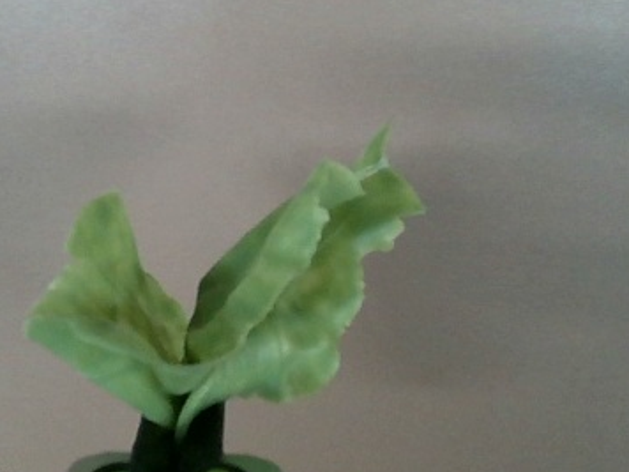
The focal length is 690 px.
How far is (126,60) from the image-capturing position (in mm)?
296

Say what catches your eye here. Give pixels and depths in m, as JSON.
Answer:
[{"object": "lettuce", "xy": [258, 304], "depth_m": 0.140}]

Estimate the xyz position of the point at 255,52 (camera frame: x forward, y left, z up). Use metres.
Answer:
(0.298, 0.026, 0.081)

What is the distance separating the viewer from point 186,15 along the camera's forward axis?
291 mm

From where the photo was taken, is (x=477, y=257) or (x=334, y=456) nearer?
(x=477, y=257)

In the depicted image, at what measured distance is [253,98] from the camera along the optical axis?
30.4 centimetres

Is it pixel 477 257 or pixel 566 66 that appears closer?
pixel 566 66

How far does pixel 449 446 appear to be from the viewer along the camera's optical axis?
0.363 metres

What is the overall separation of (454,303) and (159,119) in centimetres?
16.4

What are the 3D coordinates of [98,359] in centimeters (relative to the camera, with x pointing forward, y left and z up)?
(13.7, 4.4, -2.5)

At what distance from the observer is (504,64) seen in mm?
305

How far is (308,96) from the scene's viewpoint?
0.305 m

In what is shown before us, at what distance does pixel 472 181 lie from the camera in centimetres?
32.0

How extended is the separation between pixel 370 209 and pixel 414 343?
20.6 cm

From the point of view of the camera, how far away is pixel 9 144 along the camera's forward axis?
305 mm

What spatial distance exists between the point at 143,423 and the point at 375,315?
207 mm

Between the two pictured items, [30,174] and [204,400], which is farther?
[30,174]

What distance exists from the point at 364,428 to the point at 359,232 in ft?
0.759
